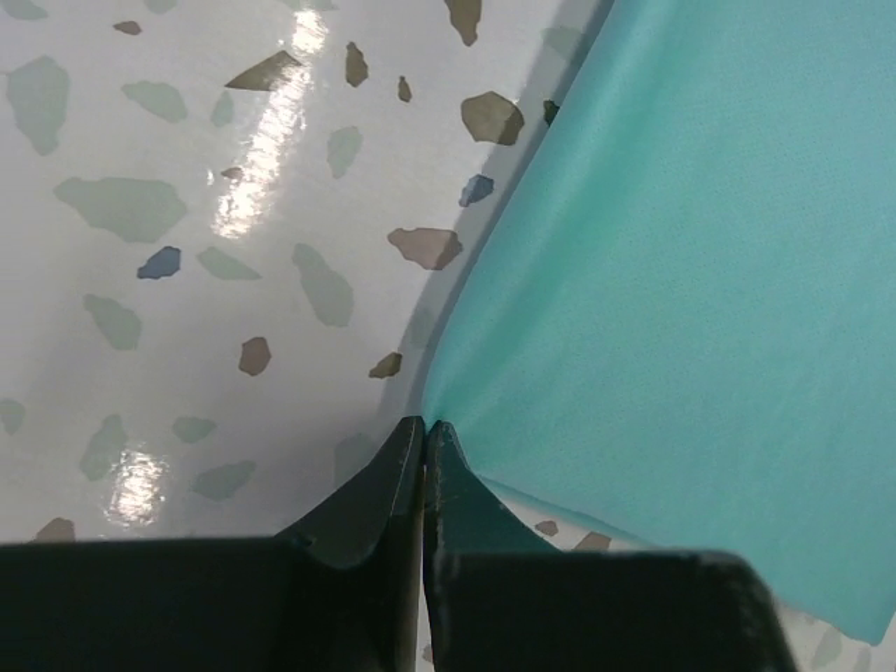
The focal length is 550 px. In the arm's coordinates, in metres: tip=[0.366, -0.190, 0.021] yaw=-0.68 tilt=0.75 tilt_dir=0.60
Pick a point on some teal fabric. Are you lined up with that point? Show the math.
Teal fabric: at (664, 363)
Going straight down, the gripper lands at: (419, 420)
Error right in the image ≈ 0.080 m
Error up in the image ≈ 0.014 m
Image right, in the arm's axes = (cos(yaw), sin(yaw)) = (cos(-0.68), sin(-0.68)) = (0.778, -0.629)
Image up, in the arm's axes = (-sin(yaw), cos(yaw)) = (0.629, 0.778)
Move = error right * image right + error up * image up = 0.080 * (0.778, -0.629) + 0.014 * (0.629, 0.778) = (0.071, -0.039) m
Target = tip + move = (0.366, -0.190) + (0.071, -0.039) = (0.437, -0.229) m
Distance to move = sqrt(0.071^2 + (-0.039)^2) = 0.081 m
Lined up (within 0.02 m)? 0.081 >= 0.02, so no
